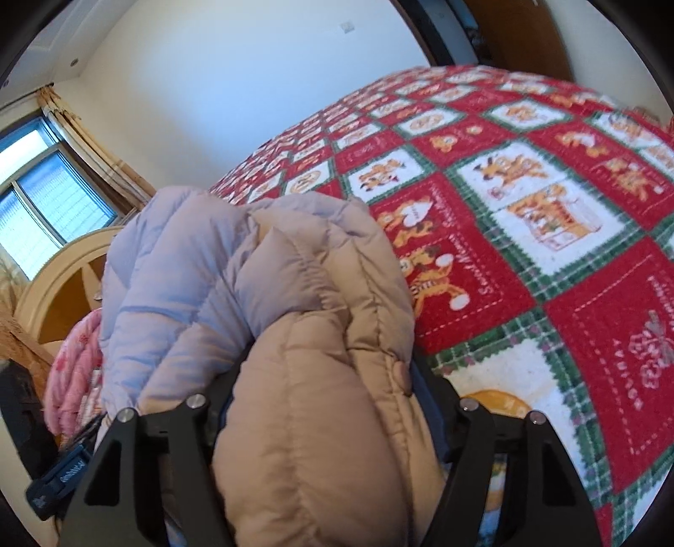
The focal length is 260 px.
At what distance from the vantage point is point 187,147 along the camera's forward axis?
5.612 ft

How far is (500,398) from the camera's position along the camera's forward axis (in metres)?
0.080

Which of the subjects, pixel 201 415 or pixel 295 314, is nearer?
pixel 201 415

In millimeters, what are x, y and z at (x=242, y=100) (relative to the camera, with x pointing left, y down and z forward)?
(672, -1460, 1541)

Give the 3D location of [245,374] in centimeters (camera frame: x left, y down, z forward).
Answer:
(2.8, 2.9, 8.0)

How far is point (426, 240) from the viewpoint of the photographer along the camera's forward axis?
0.158 meters

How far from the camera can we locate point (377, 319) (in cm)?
9.7

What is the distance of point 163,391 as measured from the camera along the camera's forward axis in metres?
0.078

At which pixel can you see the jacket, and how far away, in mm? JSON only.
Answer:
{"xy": [253, 273], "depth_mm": 99}

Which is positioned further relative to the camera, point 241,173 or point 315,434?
point 241,173

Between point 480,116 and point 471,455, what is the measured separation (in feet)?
1.077

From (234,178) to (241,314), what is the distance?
0.941m

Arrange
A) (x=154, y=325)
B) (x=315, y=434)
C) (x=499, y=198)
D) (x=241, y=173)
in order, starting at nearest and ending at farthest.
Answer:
(x=315, y=434) → (x=154, y=325) → (x=499, y=198) → (x=241, y=173)

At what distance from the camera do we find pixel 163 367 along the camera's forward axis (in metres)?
0.084

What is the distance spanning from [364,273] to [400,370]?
0.043m

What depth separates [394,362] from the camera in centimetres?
8.9

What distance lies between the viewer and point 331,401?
69mm

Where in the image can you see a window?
[42, 189]

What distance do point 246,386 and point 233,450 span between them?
23 mm
